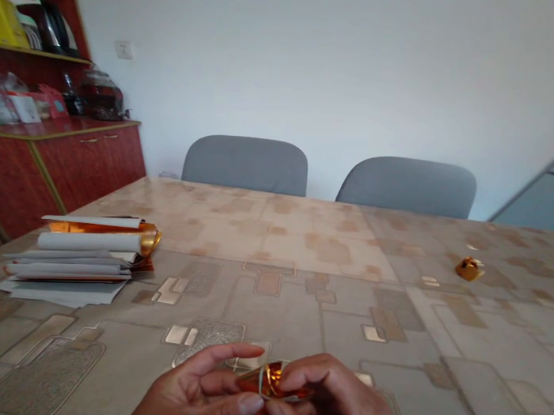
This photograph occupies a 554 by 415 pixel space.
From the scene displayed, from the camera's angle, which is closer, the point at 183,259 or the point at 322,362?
the point at 322,362

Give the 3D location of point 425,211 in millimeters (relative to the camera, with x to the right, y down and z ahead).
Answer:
(448, 21, 792)

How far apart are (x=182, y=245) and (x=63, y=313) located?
0.205 metres

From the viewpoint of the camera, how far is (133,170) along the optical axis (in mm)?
1694

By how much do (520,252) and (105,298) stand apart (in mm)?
852

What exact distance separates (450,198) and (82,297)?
3.110 ft

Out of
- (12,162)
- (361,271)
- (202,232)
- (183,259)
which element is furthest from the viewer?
(12,162)

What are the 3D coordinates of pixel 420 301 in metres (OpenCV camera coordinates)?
(0.224, 0.197, 0.382)

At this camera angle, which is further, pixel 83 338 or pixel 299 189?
pixel 299 189

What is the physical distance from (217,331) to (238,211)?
38.5 cm

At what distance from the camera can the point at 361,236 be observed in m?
0.570

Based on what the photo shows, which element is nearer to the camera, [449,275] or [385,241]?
[449,275]

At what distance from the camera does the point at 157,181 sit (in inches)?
28.74

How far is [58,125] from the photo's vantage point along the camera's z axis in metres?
1.373

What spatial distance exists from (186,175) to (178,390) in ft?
2.525

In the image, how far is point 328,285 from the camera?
0.382 metres

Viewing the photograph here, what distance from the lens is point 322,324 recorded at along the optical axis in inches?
12.03

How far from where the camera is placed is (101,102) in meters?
1.407

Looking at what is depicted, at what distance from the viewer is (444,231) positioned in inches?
26.20

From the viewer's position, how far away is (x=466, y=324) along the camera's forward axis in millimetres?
348

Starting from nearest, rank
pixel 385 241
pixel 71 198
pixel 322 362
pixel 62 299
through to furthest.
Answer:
pixel 322 362
pixel 62 299
pixel 385 241
pixel 71 198

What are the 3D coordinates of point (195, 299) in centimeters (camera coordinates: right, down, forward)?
(-11.1, 16.7, 31.3)

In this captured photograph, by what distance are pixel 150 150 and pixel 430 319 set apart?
1.909m
